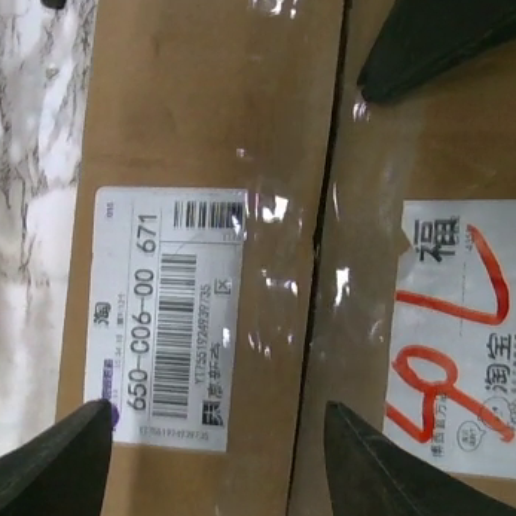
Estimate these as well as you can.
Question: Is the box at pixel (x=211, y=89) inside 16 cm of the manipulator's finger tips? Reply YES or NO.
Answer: YES

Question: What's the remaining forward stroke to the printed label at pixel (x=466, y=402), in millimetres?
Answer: 6 mm

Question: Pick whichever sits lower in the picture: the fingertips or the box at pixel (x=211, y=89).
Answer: the fingertips

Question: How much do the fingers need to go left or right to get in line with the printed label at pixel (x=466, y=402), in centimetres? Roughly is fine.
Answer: right: 7 cm

